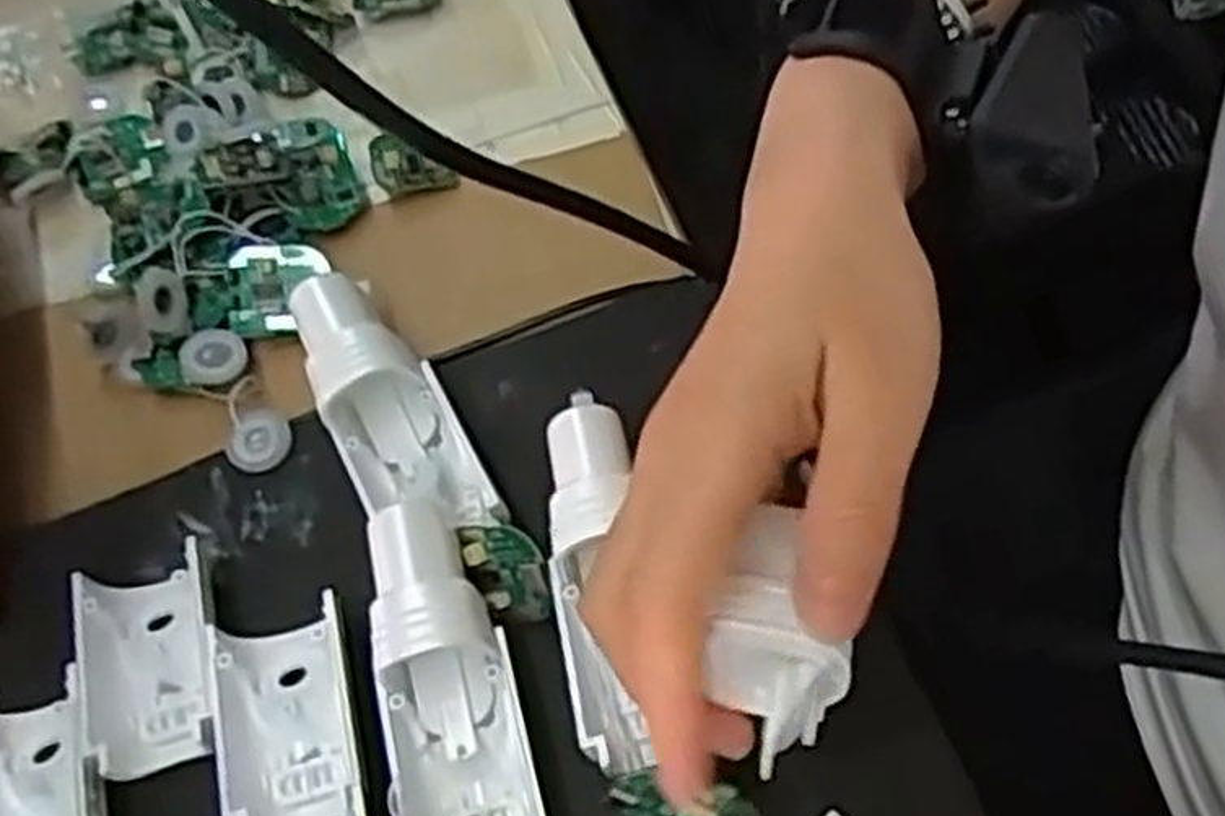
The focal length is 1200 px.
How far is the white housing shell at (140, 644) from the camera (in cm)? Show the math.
Endpoints: (187, 537), (196, 759)
Physical size ≈ 6.0 cm
Apparent size = √((196 − 187)² + (759 − 537)²) = 222 px
Depth = focal length × physical size / apparent size = 1200 × 6.0 / 222 = 32.4 cm
